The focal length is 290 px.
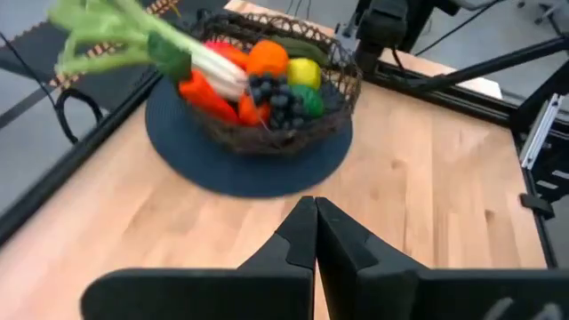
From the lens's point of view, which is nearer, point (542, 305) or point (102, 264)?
point (542, 305)

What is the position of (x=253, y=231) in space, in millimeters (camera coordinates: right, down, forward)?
(-46, 96, 403)

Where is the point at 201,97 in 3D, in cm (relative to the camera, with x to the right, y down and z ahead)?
(-11.7, -9.0, 39.5)

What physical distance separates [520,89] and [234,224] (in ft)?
9.286

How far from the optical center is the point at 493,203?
503 millimetres

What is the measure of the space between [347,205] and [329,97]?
0.737 feet

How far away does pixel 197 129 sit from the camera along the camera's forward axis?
486mm

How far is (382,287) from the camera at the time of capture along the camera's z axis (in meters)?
0.046

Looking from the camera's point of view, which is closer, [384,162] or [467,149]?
[384,162]

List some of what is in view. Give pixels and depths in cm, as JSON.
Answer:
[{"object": "lemon", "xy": [302, 71], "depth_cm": 50.4}]

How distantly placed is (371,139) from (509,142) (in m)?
0.324

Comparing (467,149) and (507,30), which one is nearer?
(467,149)

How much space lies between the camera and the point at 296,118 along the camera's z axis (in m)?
0.419

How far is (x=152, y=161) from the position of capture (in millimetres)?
442

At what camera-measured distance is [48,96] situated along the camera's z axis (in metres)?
1.535

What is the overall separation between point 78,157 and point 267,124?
0.908ft

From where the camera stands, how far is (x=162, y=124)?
1.581 ft

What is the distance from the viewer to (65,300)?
1.045ft
